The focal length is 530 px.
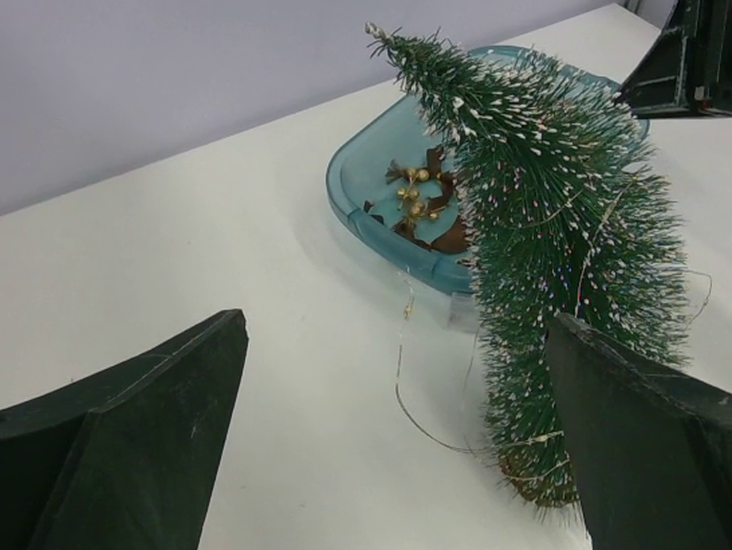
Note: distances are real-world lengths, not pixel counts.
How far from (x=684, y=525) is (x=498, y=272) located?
0.515 ft

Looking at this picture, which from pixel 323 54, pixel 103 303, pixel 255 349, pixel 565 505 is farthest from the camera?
pixel 323 54

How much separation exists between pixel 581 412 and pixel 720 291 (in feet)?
1.708

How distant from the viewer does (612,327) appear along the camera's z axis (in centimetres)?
21.4

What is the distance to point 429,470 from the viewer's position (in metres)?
0.444

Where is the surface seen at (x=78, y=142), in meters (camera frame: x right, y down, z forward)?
(-0.348, -0.160, 0.641)

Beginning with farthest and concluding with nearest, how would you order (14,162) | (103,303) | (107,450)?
(14,162) → (103,303) → (107,450)

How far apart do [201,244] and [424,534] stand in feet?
1.269

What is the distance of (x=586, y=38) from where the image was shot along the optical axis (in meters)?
0.819

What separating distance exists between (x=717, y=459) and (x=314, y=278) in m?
0.514

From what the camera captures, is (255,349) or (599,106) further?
(255,349)

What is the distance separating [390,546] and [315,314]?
22.8 cm

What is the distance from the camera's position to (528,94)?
159 millimetres

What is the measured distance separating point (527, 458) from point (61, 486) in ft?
1.083

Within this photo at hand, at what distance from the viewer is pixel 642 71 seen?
43.3cm

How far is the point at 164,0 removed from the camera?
56.9cm

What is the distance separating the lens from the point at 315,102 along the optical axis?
0.757m

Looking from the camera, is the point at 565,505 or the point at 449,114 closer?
the point at 449,114

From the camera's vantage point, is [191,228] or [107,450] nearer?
[107,450]

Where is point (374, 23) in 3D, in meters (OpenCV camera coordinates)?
(0.012, -0.346, 0.708)

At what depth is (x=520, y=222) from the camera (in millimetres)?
200

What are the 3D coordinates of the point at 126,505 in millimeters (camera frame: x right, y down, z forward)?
(-40, 38, 89)

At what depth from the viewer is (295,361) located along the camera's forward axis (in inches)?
20.23
